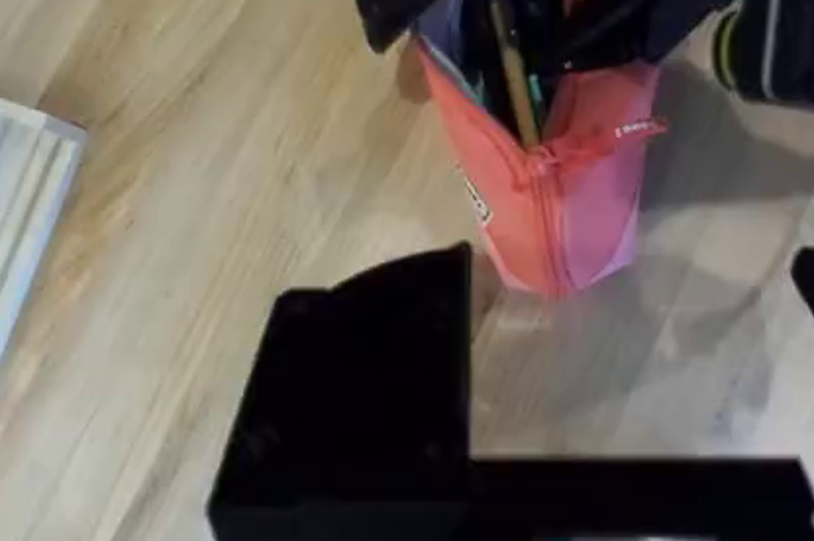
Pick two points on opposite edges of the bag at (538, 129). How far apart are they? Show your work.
Real size ≈ 10.9 cm
Endpoints: (460, 159), (654, 87)
Size in the image = √((654 - 460)² + (159 - 87)²) = 207 px
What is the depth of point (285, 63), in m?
0.449
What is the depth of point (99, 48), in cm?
46.3
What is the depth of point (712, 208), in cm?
41.1
